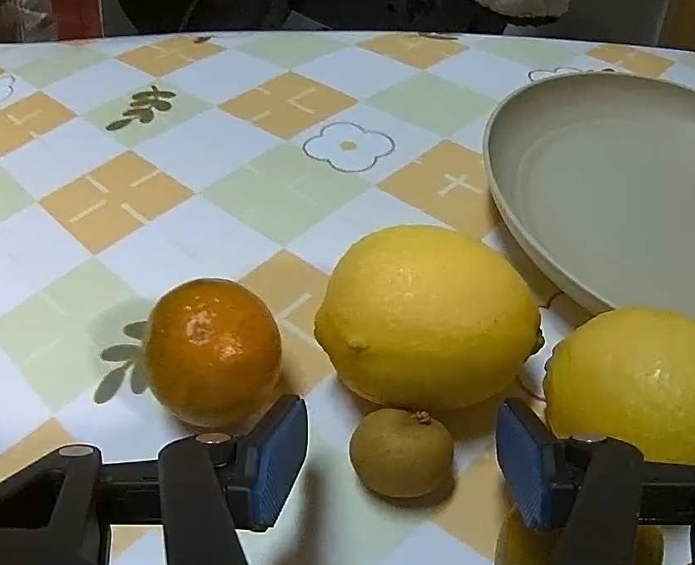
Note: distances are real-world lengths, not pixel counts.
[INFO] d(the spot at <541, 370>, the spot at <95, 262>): 17.8 cm
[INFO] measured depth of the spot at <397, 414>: 17.1 cm
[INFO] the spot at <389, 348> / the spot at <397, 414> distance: 2.0 cm
